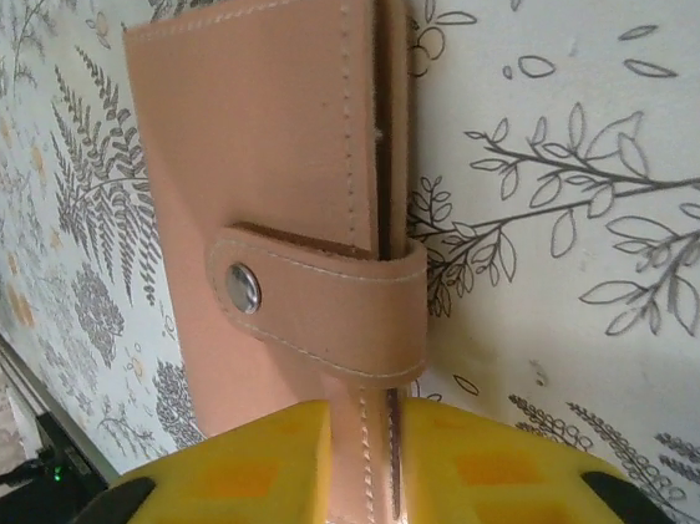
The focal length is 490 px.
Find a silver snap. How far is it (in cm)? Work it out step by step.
Location: (242, 286)
Edge pixels: (235, 263), (251, 313)
Size in pixels = sqrt((251 - 235)**2 + (313 - 263)**2) = 52 px
Real size ~ 1.0 cm
Distance = focal length * real size / size in pixels = 490 * 1.0 / 52 = 9.4 cm
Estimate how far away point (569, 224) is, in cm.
6.8
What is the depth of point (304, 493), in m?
0.060
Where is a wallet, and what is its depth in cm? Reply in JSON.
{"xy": [273, 91], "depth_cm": 8.2}
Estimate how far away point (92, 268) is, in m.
0.230
